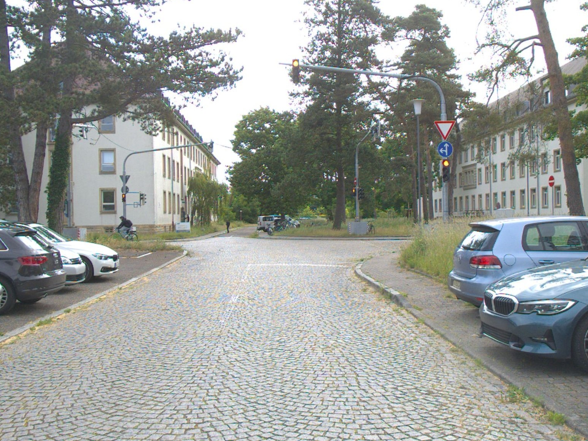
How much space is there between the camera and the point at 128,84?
86.9 feet

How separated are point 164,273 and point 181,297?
721cm

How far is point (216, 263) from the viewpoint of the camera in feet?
71.5

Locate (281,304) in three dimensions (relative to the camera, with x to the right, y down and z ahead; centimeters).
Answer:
(-22, 143, 1104)

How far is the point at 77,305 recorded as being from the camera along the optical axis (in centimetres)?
1203

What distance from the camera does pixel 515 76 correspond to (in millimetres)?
25402

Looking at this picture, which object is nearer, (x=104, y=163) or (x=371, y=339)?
(x=371, y=339)

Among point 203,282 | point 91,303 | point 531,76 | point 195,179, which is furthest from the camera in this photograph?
point 195,179

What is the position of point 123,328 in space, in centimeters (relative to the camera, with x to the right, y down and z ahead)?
(-247, 148, 892)

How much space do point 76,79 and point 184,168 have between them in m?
50.8

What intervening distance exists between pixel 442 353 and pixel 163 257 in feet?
63.4

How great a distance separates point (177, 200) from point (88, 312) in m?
59.4

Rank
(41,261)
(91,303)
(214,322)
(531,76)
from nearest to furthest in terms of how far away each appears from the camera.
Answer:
(214,322), (41,261), (91,303), (531,76)

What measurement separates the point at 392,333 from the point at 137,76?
19.5 metres

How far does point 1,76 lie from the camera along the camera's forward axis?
72.9ft

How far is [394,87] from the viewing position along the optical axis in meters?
46.5

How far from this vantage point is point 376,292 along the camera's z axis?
1289cm

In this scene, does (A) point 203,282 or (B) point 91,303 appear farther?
(A) point 203,282

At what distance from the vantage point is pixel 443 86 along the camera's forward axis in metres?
44.2

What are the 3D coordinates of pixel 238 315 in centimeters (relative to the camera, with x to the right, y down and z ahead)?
(-88, 144, 978)

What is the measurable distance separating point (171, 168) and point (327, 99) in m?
23.4

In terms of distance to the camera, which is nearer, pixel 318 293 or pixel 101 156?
pixel 318 293

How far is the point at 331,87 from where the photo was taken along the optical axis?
165ft
